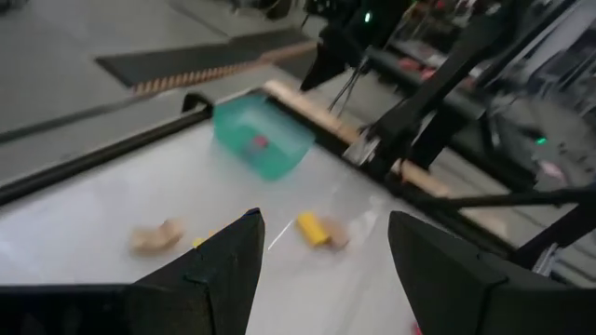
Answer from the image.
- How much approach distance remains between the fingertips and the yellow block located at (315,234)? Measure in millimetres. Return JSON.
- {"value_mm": 344}
